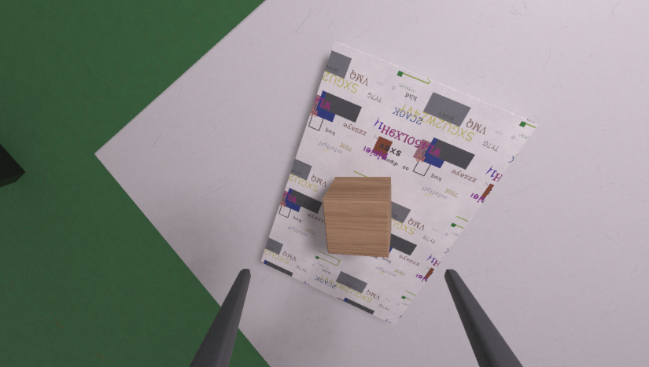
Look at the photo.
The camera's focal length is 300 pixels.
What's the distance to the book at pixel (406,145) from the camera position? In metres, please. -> 0.235 metres
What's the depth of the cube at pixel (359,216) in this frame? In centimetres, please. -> 21.6 centimetres
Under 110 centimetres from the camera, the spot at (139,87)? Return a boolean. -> false
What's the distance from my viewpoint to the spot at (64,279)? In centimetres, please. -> 212.5 centimetres
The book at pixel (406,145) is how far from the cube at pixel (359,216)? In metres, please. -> 0.068 metres
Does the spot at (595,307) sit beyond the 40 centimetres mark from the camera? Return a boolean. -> false
